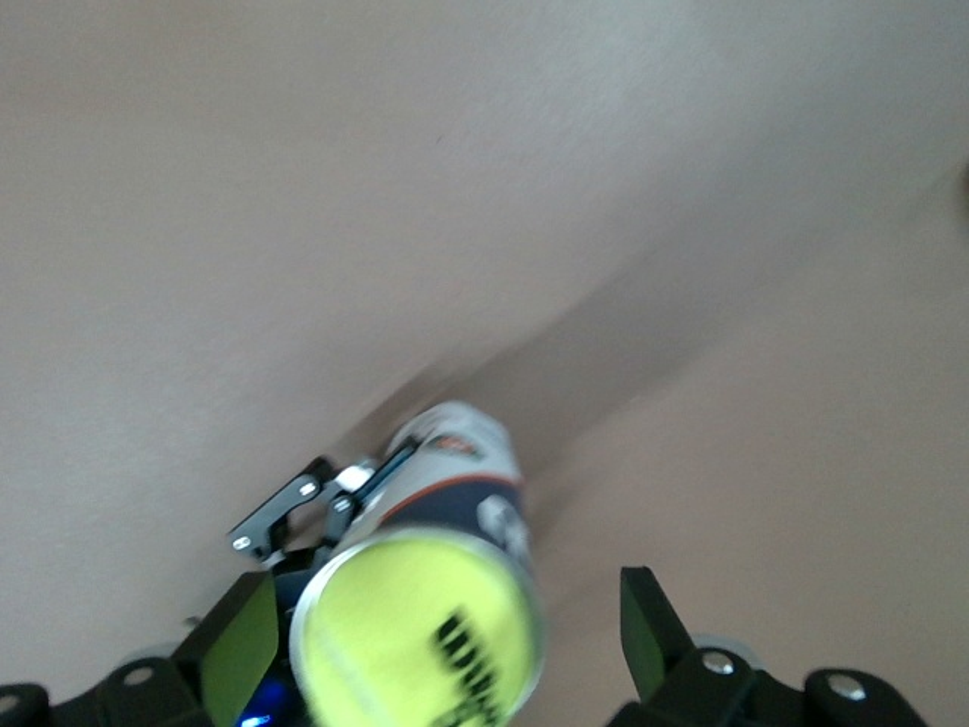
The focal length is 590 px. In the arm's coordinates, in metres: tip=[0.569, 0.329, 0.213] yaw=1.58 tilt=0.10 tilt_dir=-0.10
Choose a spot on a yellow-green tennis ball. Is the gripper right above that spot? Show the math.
Yellow-green tennis ball: pixel (415, 635)
Where the gripper would land: (452, 549)
Error right in the picture ≈ -0.011 m
Error up in the picture ≈ -0.024 m
Picture right, in the arm's axes = (cos(yaw), sin(yaw)) = (cos(1.58), sin(1.58)) = (-0.009, 1.000)
Picture up, in the arm's axes = (-sin(yaw), cos(yaw)) = (-1.000, -0.009)
Move = error right * picture right + error up * picture up = -0.011 * (-0.009, 1.000) + (-0.024) * (-1.000, -0.009) = (0.024, -0.011) m
New position = tip + move = (0.569, 0.329) + (0.024, -0.011) = (0.593, 0.318) m
Length of the move = sqrt(0.024^2 + (-0.011)^2) = 0.026 m
Lined up (within 0.02 m)? 0.026 >= 0.02, so no
